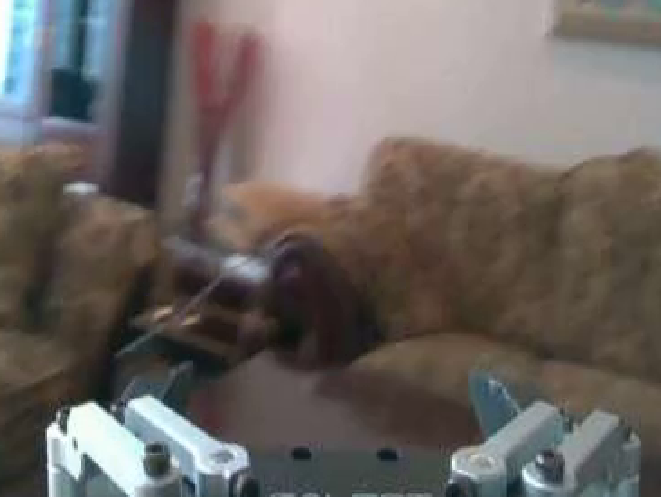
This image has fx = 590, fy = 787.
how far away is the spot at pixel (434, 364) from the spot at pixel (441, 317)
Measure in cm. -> ~44.0 centimetres
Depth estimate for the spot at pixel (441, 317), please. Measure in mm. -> The spot at pixel (441, 317) sits about 2116 millimetres away.
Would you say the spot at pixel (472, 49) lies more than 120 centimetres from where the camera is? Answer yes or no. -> Yes.
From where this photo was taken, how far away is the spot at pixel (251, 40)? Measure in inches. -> About 110.3 inches.
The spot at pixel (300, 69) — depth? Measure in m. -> Its depth is about 2.754 metres.
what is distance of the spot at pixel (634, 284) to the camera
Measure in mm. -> 2059 millimetres, roughly.
